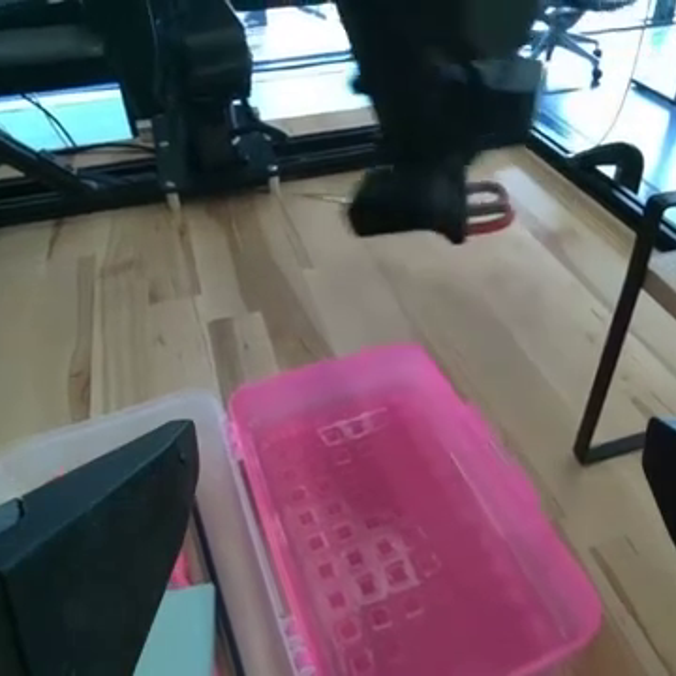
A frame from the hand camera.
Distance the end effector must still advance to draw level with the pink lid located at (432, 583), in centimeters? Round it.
approx. 16 cm

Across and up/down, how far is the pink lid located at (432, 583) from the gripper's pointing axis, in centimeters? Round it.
right: 2 cm, down: 17 cm

